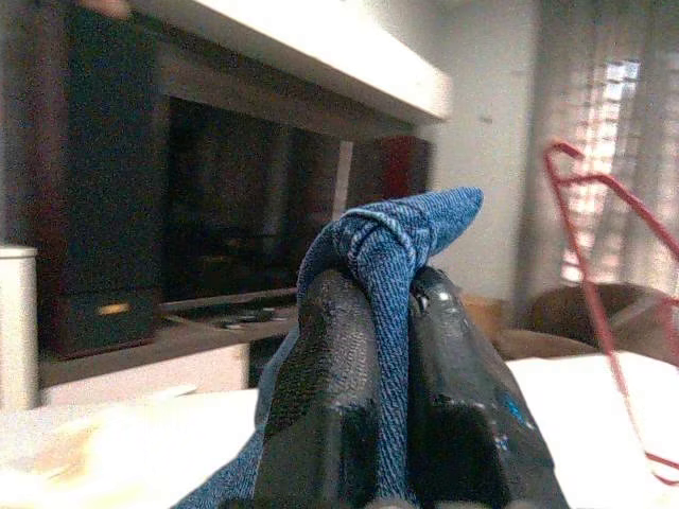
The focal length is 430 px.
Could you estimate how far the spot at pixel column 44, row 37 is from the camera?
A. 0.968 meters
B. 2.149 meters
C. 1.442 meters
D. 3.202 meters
A
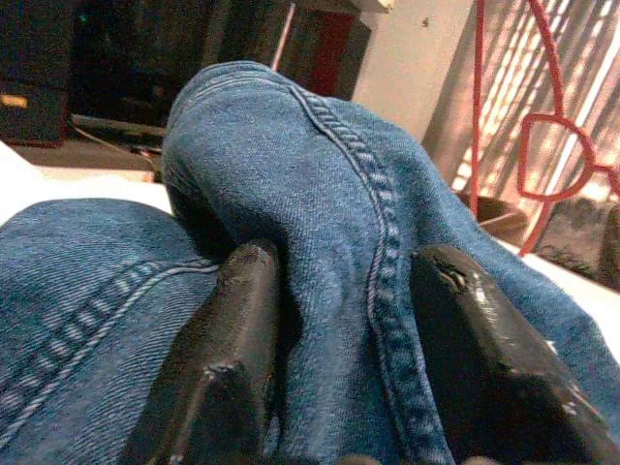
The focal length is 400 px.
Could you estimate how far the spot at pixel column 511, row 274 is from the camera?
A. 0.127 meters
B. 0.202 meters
A
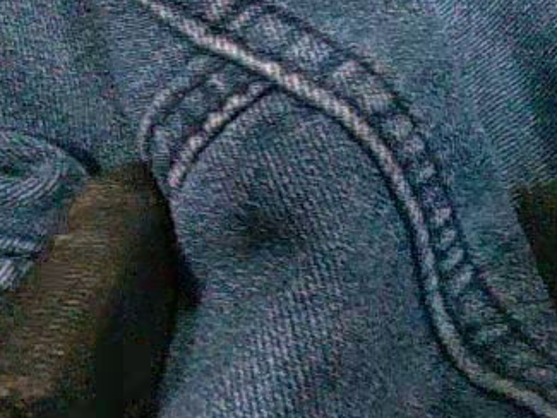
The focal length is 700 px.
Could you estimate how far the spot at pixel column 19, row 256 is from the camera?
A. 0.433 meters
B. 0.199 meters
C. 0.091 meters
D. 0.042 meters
C
